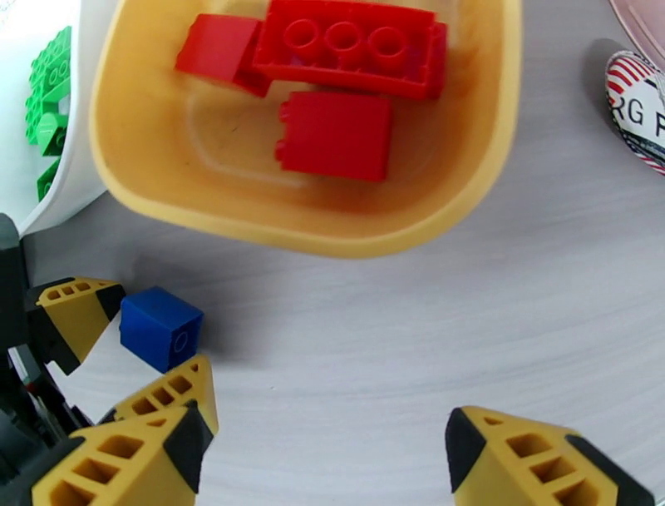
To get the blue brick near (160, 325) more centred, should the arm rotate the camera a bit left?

yes

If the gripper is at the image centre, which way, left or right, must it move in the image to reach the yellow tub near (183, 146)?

left

